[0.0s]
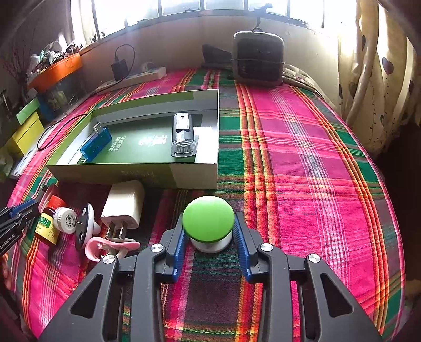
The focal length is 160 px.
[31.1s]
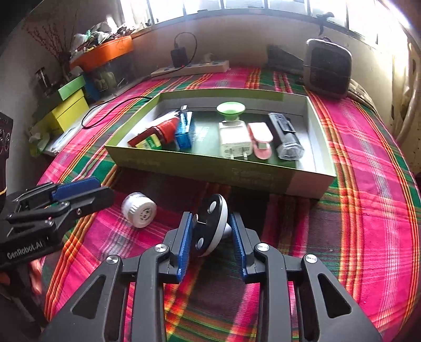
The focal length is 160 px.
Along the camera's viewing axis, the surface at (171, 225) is 5.3 inches out.
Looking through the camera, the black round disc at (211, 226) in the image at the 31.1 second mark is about 3.9 inches away.
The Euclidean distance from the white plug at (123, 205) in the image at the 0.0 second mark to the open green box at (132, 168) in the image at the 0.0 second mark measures 1.3 inches.
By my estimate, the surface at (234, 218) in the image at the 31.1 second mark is 4.2 inches from the camera.
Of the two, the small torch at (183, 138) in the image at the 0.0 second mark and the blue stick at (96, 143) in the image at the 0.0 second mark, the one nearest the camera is the small torch.
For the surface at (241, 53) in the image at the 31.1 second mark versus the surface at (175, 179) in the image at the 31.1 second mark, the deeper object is the surface at (241, 53) in the image at the 31.1 second mark.
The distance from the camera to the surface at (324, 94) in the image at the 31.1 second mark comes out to 10.4 inches.
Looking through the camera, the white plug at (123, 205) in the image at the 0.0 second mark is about 4.6 inches away.
